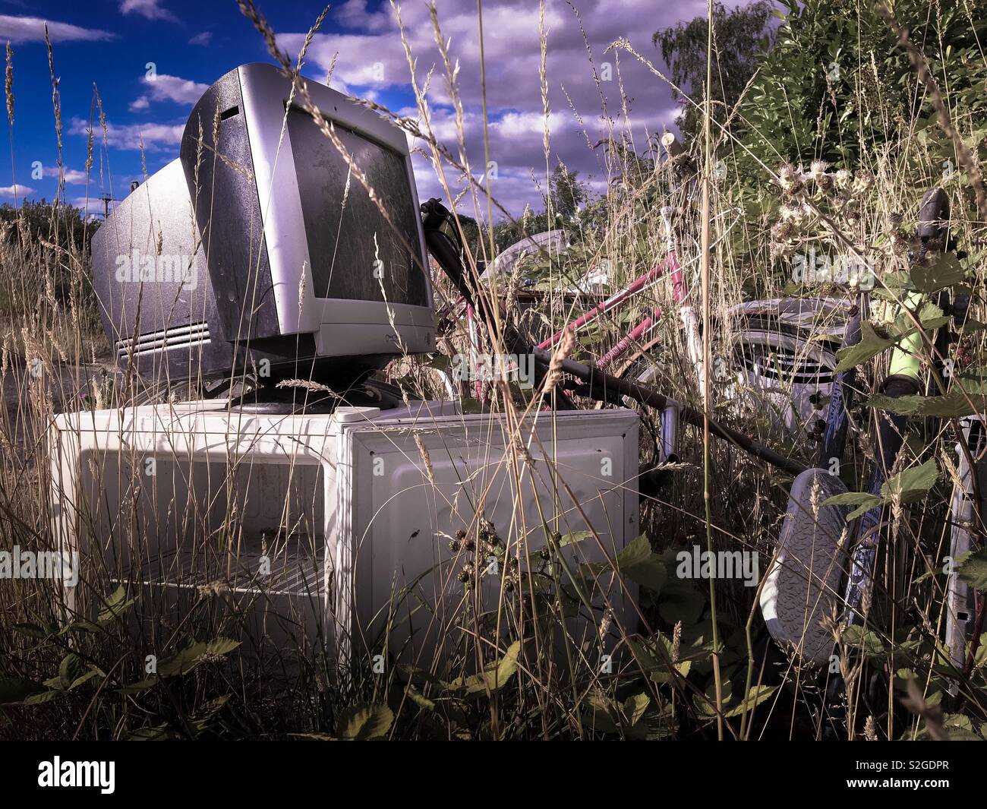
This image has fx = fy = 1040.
the crt monitor screen at [356, 216] observed depth (metres)	1.5
the spot at pixel [189, 330] z distance from camera (metres)	1.5
viewer distance to the green leaf at [492, 673] (metres)	1.1
